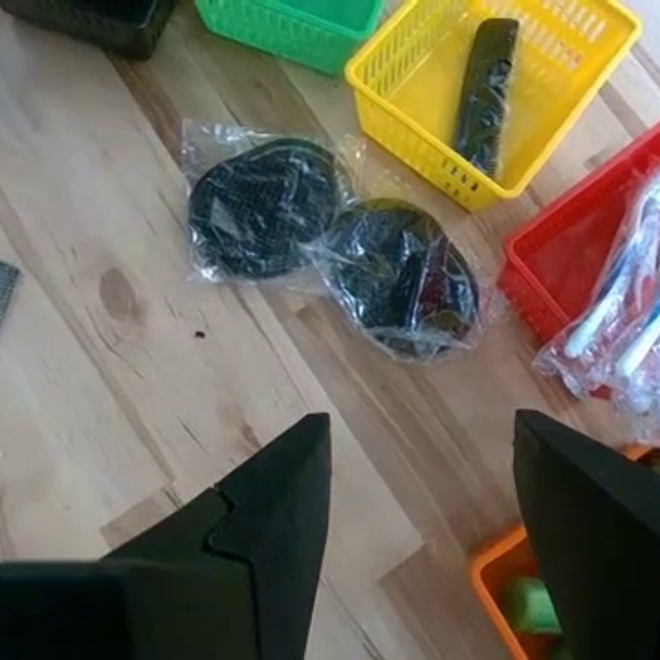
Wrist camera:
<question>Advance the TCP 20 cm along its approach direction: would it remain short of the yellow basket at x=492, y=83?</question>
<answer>Yes</answer>
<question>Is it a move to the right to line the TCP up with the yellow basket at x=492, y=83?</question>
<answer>Yes</answer>
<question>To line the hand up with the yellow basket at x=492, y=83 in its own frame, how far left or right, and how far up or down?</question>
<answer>Right by 6.2 cm, up by 7.0 cm</answer>
